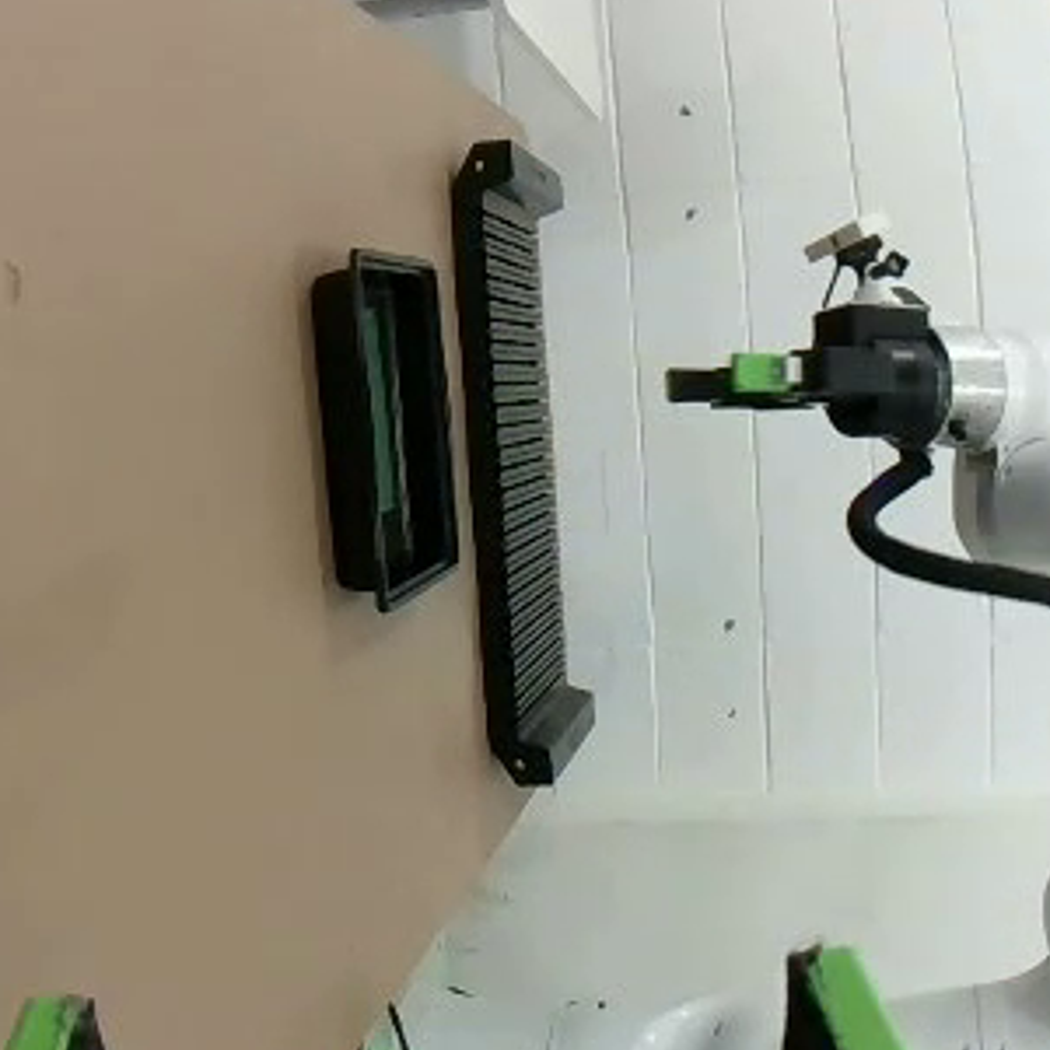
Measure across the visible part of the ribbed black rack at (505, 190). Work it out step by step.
Real size ≈ 46.8 cm
Edge pixels: (502, 141), (541, 780)
Size in the image = √((541 − 502)² + (780 − 141)²) = 640 px
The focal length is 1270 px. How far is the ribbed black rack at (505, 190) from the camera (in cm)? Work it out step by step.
Distance = focal length × real size / size in the image = 1270 × 46.8 / 640 = 92.9 cm
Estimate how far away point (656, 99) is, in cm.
195.4
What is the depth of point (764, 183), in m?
1.938
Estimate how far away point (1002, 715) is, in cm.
200.9
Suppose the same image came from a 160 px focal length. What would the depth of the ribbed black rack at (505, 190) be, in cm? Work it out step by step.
Distance = focal length × real size / size in the image = 160 × 46.8 / 640 = 11.7 cm
